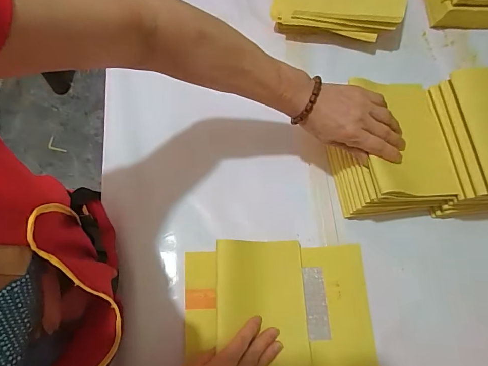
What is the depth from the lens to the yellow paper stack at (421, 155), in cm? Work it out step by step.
Edges: (357, 77), (357, 218)
Actual size across the line of sight ≈ 18.9 cm
Size in the image = 218 - 77 = 141 px
Focal length ≈ 350 px
Distance = focal length · actual size / size in the image = 350 · 18.9 / 141 = 46.9 cm
